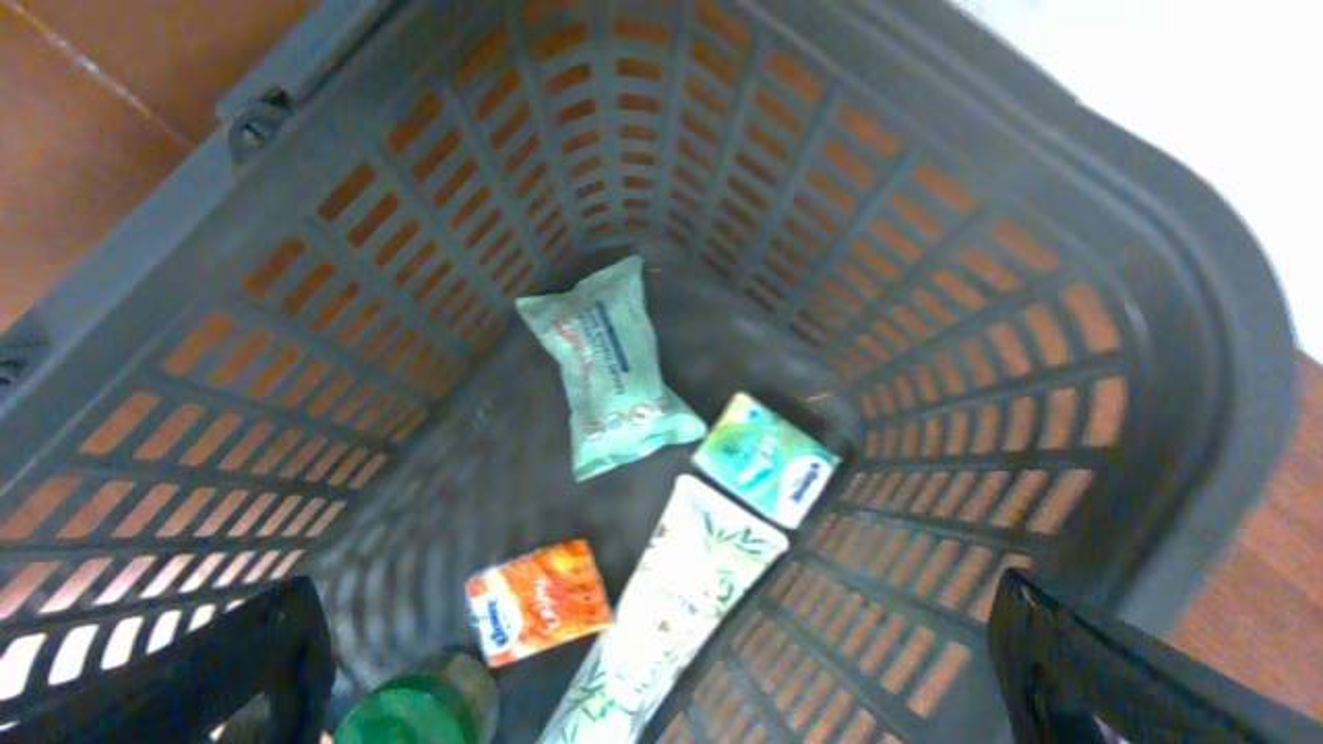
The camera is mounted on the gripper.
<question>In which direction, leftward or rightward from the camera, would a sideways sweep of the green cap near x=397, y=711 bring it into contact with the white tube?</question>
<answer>rightward</answer>
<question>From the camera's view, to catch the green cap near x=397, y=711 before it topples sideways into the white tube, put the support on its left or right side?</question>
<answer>right</answer>
